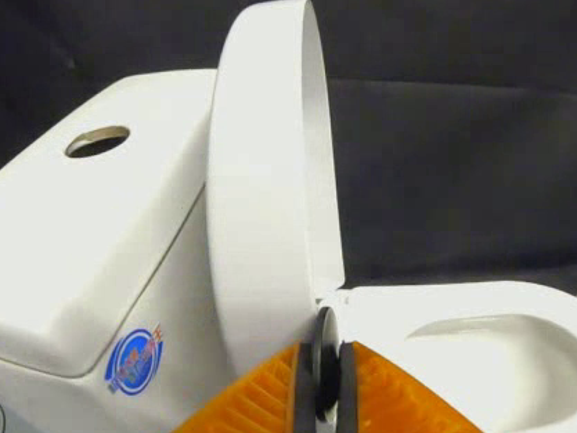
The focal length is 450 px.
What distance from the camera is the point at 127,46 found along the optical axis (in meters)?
0.709

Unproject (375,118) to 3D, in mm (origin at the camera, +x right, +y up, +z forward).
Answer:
(162, 208, 802)

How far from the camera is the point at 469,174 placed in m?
0.882

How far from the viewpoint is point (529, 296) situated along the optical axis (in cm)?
56.6

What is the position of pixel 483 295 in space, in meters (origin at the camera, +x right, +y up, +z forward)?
(0.275, -0.138, 0.590)

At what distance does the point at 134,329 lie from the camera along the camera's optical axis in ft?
0.708

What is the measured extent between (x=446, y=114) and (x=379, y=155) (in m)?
0.161

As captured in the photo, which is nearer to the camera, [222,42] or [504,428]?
[504,428]

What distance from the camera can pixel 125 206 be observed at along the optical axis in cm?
23.0

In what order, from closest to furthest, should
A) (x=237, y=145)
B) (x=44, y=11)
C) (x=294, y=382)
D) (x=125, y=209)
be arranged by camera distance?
(x=294, y=382) → (x=237, y=145) → (x=125, y=209) → (x=44, y=11)

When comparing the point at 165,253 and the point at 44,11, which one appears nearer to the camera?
the point at 165,253

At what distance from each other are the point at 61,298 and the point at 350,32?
690mm

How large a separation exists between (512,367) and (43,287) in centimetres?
64.4

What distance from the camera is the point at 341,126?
0.815 metres

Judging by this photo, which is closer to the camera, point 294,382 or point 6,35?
point 294,382

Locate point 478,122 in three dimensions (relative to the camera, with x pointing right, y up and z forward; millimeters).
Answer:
(371, 205, 801)

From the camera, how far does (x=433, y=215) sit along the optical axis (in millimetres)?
954

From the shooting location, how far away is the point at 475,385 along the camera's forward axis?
0.595 metres

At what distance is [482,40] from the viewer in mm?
691

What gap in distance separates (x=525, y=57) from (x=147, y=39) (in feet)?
2.310

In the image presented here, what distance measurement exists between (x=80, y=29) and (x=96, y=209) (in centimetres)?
65.1

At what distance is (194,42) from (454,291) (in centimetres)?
62.8

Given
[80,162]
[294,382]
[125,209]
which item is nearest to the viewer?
[294,382]
